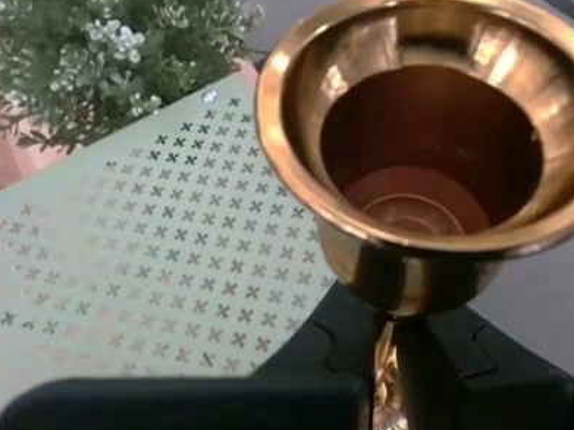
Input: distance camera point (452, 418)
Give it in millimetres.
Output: Somewhere near 59 mm.
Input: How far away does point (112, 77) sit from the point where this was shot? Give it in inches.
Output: Estimated at 11.6 in.
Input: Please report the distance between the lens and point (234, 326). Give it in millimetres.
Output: About 219 mm from the camera.
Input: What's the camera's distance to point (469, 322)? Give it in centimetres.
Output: Point (469, 322) sits about 7.2 cm away.
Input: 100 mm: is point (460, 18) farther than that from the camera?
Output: No.
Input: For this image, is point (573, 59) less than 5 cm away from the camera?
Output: No.
